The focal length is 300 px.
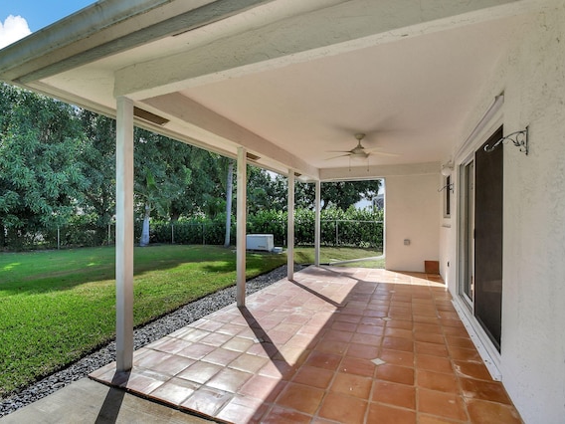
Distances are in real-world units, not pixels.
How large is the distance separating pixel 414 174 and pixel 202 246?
31.8 ft

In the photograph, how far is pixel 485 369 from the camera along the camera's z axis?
2.86m

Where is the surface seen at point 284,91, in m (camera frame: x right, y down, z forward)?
(0.03, -1.31, 3.26)

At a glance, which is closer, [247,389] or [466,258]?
[247,389]

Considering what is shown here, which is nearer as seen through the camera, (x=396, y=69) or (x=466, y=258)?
(x=396, y=69)

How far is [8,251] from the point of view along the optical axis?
1126cm

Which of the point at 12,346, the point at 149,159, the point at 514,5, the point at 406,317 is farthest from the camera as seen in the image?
the point at 149,159

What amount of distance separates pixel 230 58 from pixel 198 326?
3.28 meters

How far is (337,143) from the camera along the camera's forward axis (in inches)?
223

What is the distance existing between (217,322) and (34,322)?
2425 millimetres

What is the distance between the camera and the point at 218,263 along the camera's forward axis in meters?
9.16

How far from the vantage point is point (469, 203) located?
441 centimetres

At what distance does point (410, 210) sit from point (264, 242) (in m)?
6.14

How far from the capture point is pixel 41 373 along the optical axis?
270 cm

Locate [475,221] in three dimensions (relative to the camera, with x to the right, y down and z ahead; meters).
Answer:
(2.44, 0.12, 3.84)

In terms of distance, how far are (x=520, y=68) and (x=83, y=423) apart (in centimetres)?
400

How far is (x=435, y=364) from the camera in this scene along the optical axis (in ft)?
9.73

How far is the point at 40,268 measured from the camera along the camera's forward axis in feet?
26.3

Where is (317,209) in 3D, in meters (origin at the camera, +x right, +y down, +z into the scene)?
(1.03, -0.07, 8.83)

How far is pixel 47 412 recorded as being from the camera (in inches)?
85.7

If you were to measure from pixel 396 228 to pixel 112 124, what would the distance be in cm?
1286

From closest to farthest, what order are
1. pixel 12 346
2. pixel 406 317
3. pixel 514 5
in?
1. pixel 514 5
2. pixel 12 346
3. pixel 406 317
